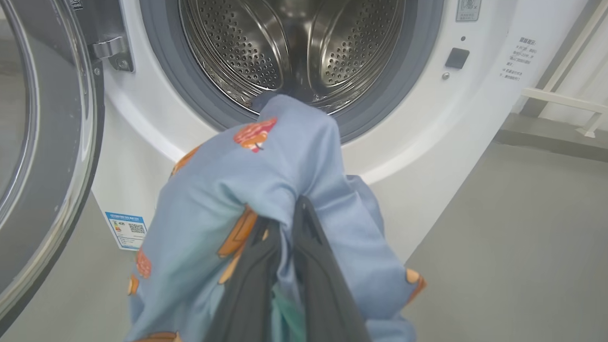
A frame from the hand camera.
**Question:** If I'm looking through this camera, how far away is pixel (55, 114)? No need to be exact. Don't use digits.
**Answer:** nineteen centimetres

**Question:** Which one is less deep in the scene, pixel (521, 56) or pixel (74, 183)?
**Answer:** pixel (74, 183)

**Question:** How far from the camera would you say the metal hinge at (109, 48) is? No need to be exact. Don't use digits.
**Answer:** twenty-eight centimetres

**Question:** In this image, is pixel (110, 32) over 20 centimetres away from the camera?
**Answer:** yes

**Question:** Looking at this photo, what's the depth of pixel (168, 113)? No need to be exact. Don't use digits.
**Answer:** thirty-five centimetres

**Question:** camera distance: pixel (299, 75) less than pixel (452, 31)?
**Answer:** no

